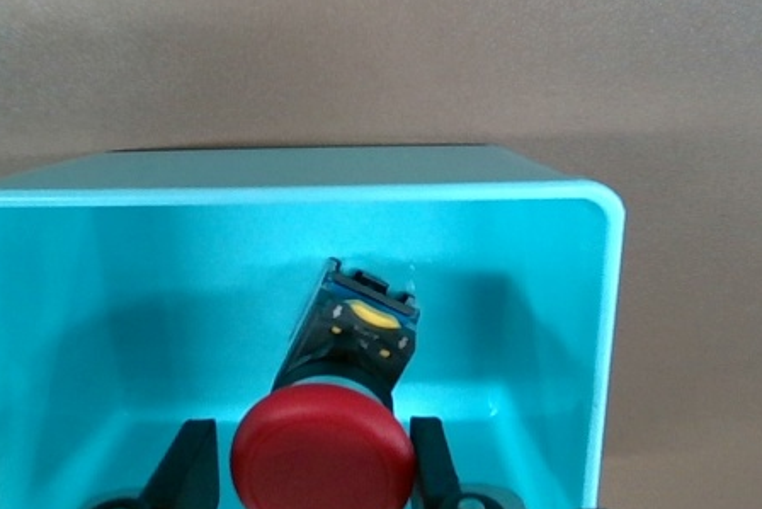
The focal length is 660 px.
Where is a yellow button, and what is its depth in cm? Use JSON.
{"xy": [376, 317], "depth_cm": 16.8}
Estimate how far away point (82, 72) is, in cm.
18.9
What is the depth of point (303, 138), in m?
0.194
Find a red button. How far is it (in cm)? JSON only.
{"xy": [324, 465], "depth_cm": 13.2}
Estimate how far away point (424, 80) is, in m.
0.188
